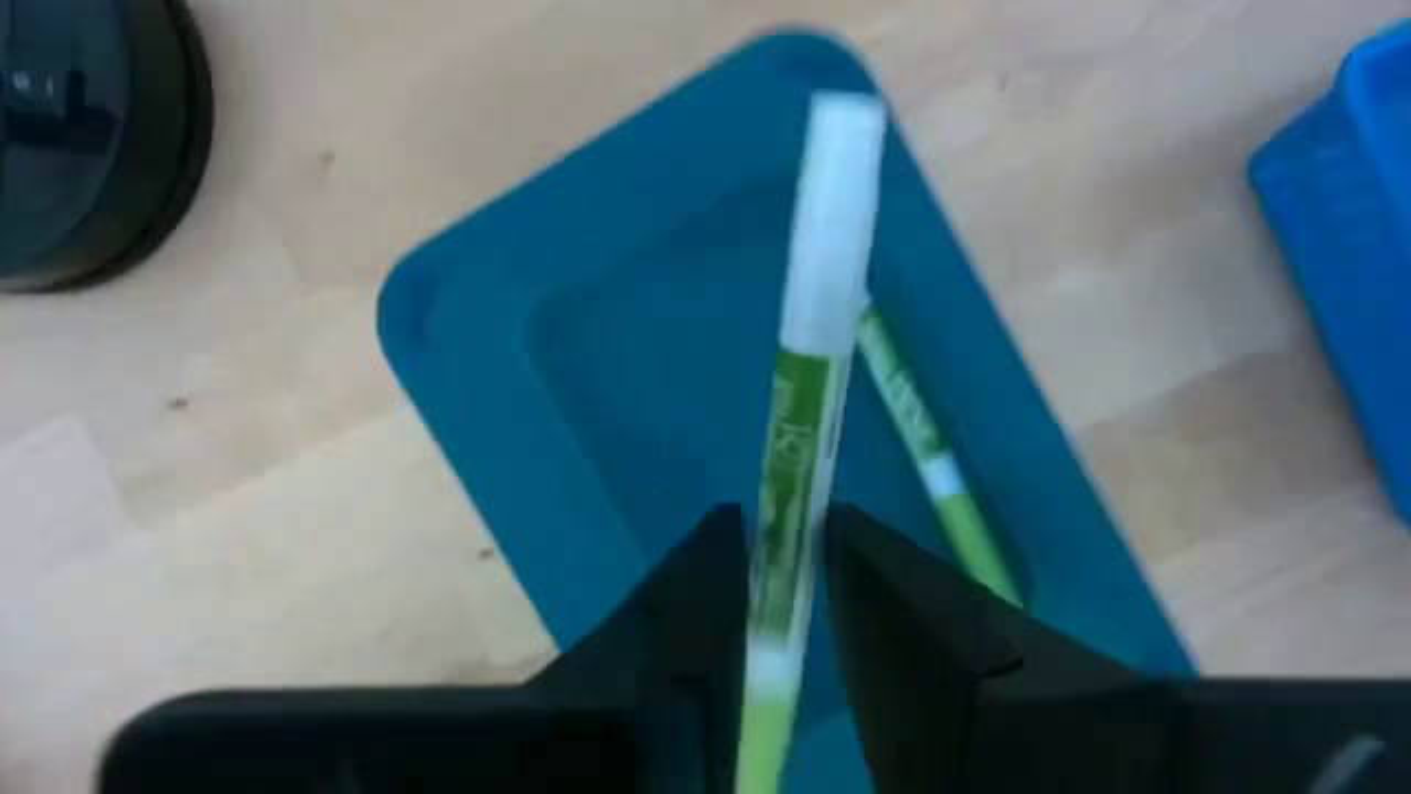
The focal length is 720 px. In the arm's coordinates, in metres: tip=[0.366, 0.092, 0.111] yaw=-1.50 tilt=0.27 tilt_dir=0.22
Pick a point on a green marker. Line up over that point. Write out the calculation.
Green marker: pixel (805, 378)
Spot straight below the gripper: (777, 529)
Error right in the picture ≈ 0.003 m
Error up in the picture ≈ 0.024 m
Picture right, in the arm's axes = (cos(yaw), sin(yaw)) = (cos(-1.50), sin(-1.50)) = (0.071, -0.997)
Picture up, in the arm's axes = (-sin(yaw), cos(yaw)) = (0.997, 0.071)
Move = error right × picture right + error up × picture up = 0.003 × (0.071, -0.997) + 0.024 × (0.997, 0.071) = (0.024, -0.001) m
Goal = tip + move = (0.366, 0.092) + (0.024, -0.001) = (0.390, 0.091) m
Length of the move = √(0.024² + (-0.001)²) = 0.024 m
Lined up before the move (within 0.02 m)? 0.024 ≥ 0.02, so no
